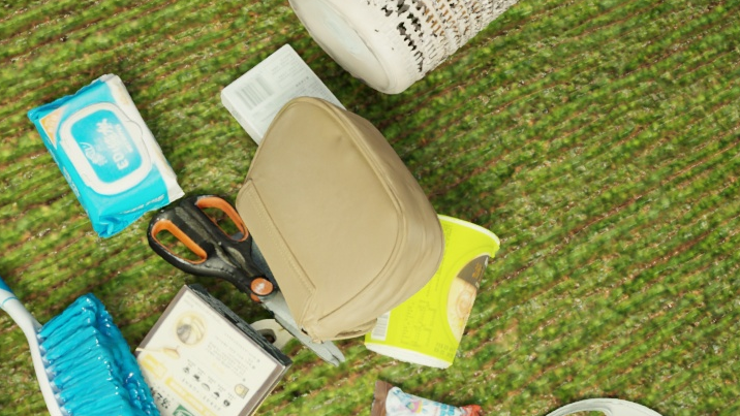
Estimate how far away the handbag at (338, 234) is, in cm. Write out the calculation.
Edge pixels: (279, 111), (413, 295)
Real size: about 19.2 cm
Apparent size = sqrt((413 - 279)^2 + (295 - 111)^2) = 228 px
Focal length: about 950 px
Distance from the camera = focal length * real size / apparent size = 950 * 19.2 / 228 = 80.0 cm
